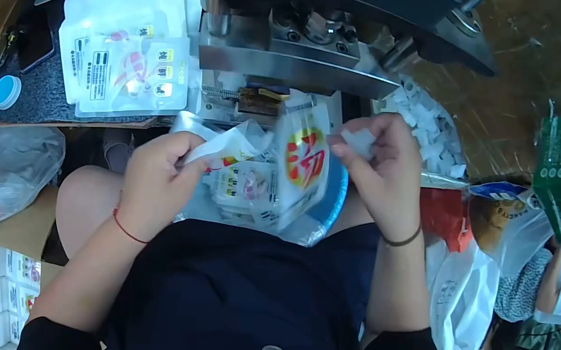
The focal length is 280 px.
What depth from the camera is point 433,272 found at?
806 mm

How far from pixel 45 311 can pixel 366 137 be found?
1.424 ft

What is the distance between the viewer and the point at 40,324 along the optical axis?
213 mm

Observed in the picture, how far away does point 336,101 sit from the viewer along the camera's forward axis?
0.433 m

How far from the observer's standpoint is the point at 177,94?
1.190 feet

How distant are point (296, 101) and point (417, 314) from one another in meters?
0.325

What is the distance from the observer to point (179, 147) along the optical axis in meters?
0.273

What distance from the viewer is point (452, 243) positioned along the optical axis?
0.657 metres

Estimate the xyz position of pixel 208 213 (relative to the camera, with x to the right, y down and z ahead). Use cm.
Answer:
(-15.7, 8.3, 59.5)

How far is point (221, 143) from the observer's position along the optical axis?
279 millimetres

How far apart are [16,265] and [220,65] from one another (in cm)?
87.5

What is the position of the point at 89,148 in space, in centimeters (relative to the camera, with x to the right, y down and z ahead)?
(-65.7, -10.7, 81.6)

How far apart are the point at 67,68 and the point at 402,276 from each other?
1.750ft

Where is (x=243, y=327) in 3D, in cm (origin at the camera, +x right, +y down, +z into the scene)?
(-3.5, 17.3, 28.5)

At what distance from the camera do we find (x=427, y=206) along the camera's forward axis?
75.7cm

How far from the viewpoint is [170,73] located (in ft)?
1.175
